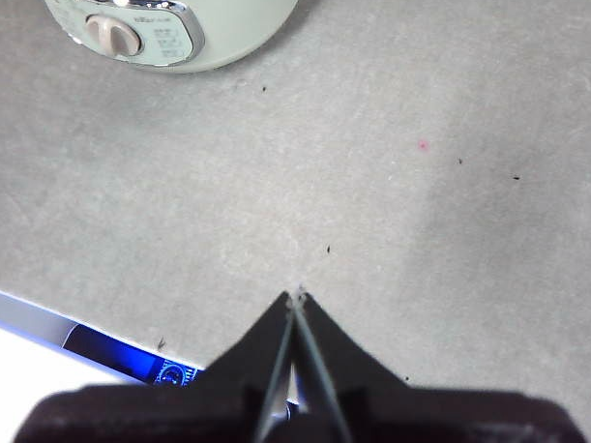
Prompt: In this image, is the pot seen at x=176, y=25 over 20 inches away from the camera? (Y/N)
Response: N.

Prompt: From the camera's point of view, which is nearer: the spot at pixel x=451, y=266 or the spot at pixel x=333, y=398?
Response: The spot at pixel x=333, y=398.

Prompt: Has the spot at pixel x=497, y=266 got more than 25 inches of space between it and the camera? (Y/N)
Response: N.

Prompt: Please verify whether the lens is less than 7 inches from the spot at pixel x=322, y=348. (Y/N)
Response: Y.

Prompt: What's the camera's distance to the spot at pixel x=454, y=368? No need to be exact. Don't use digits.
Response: Fifteen inches.

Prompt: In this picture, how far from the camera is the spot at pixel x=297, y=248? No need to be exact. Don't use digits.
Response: Fifteen inches.

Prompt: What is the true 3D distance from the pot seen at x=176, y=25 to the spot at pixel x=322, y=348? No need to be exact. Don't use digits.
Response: Twelve inches.

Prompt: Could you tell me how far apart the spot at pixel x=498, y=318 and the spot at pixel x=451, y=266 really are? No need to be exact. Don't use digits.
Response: Two inches.

